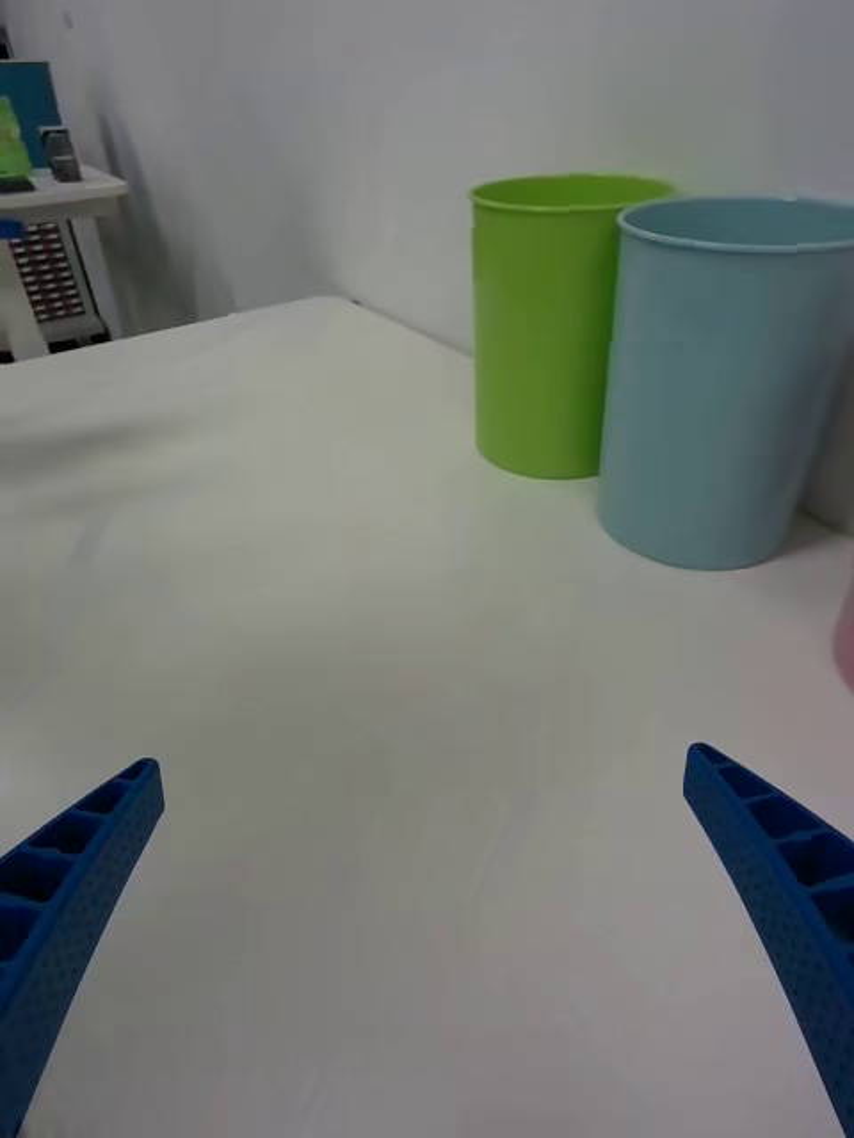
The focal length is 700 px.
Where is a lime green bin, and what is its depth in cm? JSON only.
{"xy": [557, 320], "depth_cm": 53.0}
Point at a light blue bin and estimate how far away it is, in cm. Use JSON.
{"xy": [723, 381], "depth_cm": 42.3}
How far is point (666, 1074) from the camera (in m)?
0.259
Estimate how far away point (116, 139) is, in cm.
178.2
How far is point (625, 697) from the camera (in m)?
0.410
